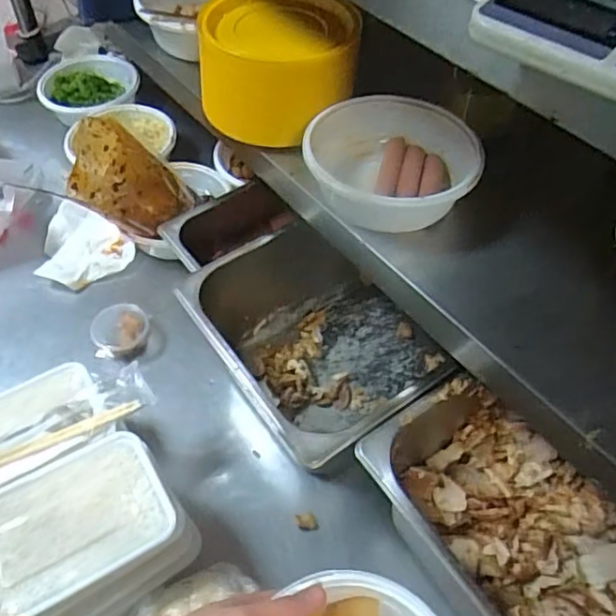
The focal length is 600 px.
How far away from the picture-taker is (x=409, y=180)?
655 mm

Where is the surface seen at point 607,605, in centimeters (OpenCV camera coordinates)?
(26.8, 26.7, 53.5)

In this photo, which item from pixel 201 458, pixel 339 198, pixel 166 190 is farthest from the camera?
pixel 166 190

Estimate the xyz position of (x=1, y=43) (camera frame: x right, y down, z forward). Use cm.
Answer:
(-54.3, -46.9, 108.5)

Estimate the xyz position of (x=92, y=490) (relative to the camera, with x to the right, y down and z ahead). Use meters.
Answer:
(-0.188, 0.160, 0.529)

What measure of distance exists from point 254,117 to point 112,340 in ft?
1.086

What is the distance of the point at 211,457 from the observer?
696 mm

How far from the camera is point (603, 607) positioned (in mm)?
535

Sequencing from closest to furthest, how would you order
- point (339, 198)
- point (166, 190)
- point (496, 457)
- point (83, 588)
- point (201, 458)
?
1. point (83, 588)
2. point (339, 198)
3. point (496, 457)
4. point (201, 458)
5. point (166, 190)

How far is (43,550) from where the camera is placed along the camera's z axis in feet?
1.644

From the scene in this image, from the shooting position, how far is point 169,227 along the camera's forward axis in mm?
796

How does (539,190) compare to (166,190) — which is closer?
(539,190)

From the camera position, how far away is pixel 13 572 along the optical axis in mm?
493

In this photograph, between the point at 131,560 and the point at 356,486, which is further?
the point at 356,486

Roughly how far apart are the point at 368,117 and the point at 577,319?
293 millimetres

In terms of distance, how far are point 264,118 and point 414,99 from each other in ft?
0.588

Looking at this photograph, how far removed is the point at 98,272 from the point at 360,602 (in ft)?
1.955

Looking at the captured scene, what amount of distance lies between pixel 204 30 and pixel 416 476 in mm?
509

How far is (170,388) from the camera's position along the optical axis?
0.740 m

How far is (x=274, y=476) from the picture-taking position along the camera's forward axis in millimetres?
681

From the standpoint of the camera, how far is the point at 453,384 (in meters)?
0.569

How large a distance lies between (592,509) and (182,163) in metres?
0.725

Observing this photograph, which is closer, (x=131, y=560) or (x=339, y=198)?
(x=131, y=560)
